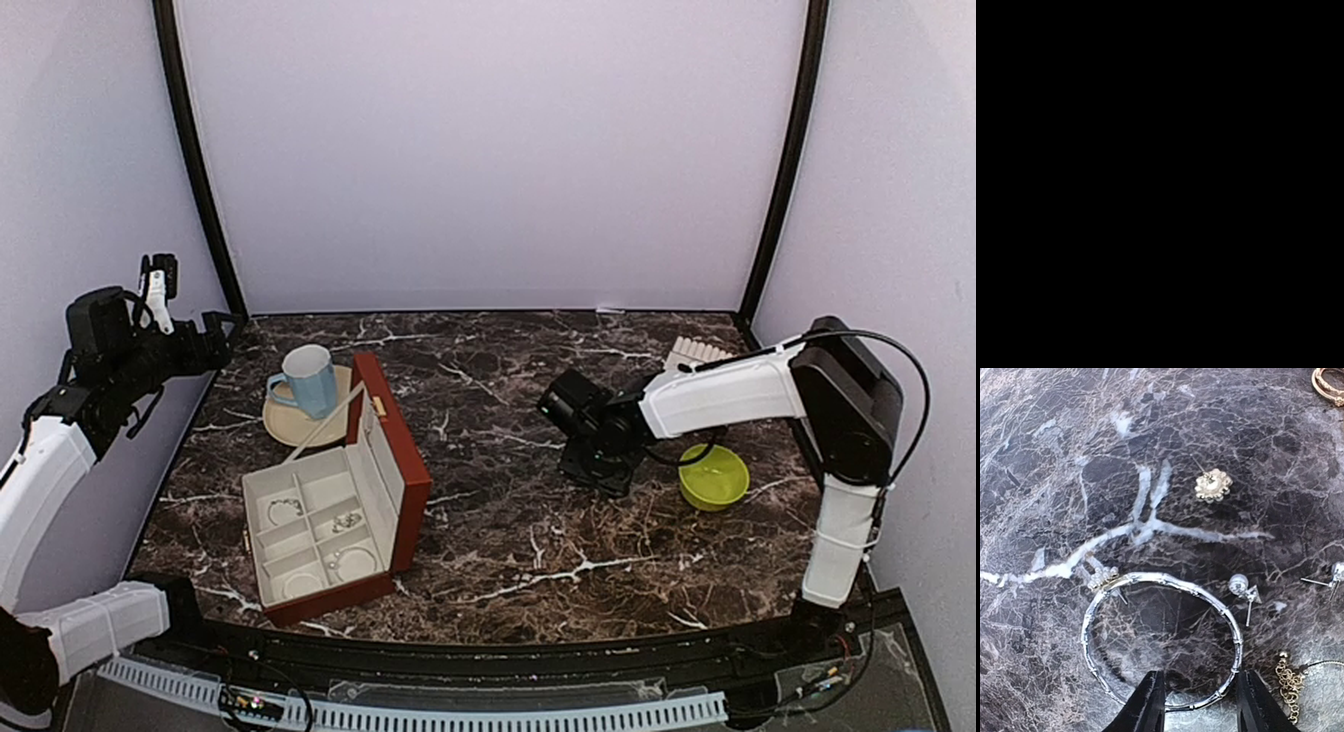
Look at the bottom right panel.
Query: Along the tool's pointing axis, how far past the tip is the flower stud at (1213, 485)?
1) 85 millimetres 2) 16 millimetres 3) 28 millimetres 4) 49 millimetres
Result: 3
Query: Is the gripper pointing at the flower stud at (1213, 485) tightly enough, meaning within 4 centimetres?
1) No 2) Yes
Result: 1
